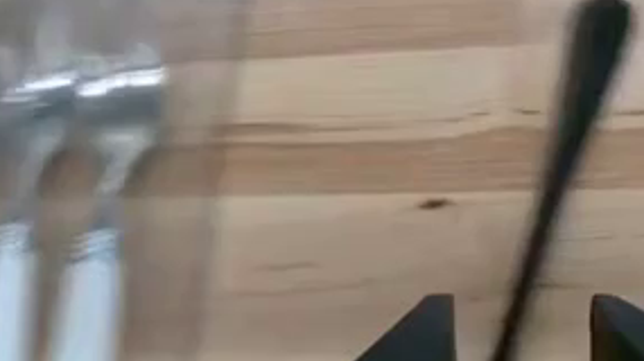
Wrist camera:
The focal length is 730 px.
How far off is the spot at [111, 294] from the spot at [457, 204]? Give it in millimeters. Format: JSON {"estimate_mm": 93}
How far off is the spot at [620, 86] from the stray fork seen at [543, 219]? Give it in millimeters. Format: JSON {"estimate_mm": 42}
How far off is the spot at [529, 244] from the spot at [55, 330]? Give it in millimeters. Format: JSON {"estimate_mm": 124}
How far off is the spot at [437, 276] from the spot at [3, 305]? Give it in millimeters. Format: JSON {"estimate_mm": 114}
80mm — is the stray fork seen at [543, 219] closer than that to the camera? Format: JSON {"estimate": false}
